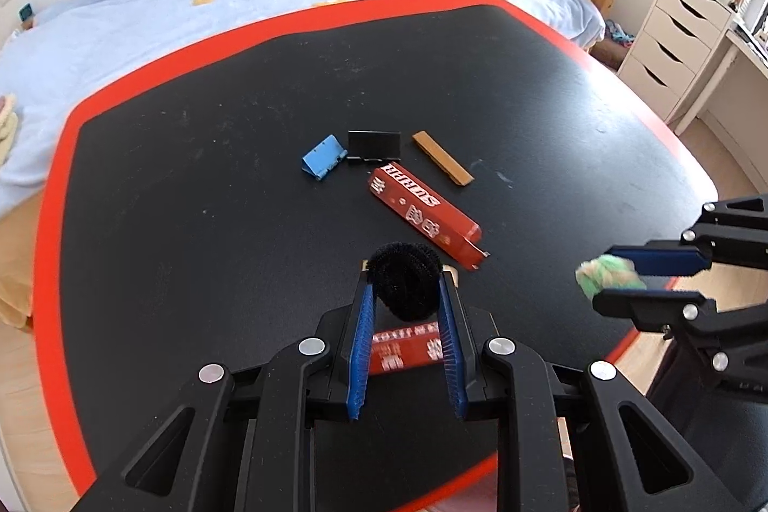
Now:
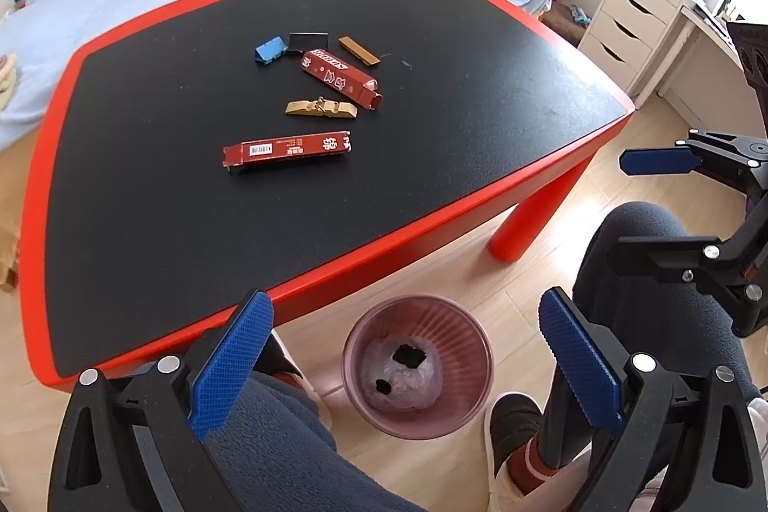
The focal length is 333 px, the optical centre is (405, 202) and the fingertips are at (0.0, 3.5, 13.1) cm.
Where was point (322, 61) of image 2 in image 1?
[402, 189]
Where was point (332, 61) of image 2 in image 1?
[415, 189]
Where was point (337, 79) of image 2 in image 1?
[426, 221]
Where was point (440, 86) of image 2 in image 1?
[546, 215]
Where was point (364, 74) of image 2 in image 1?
[461, 215]
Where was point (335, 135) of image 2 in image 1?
[440, 333]
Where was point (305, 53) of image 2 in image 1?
[374, 169]
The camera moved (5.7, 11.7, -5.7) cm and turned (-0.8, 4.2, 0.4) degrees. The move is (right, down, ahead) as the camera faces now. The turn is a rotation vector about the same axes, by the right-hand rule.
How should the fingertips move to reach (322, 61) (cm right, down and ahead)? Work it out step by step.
Same point in image 1: (402, 189)
Lens distortion: too large to triangulate
Depth by eye ≈ 27.8 cm
Right of the camera ≈ -7.6 cm
Down from the camera ≈ -12.8 cm
From the fingertips = (right, down, depth) − fingertips = (-7.6, -12.8, 27.8) − (0.0, 3.5, 13.1) = (-7.6, -16.3, 14.7) cm
Would closing now pinch that exact spot? no
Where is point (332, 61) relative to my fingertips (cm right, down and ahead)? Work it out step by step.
Same point in image 1: (415, 189)
Lens distortion: too large to triangulate
Depth by eye ≈ 28.0 cm
Right of the camera ≈ -6.7 cm
Down from the camera ≈ -12.9 cm
From the fingertips = (right, down, depth) − fingertips = (-6.7, -12.9, 28.0) − (0.0, 3.5, 13.1) = (-6.7, -16.4, 14.9) cm
Would closing now pinch that exact spot? no
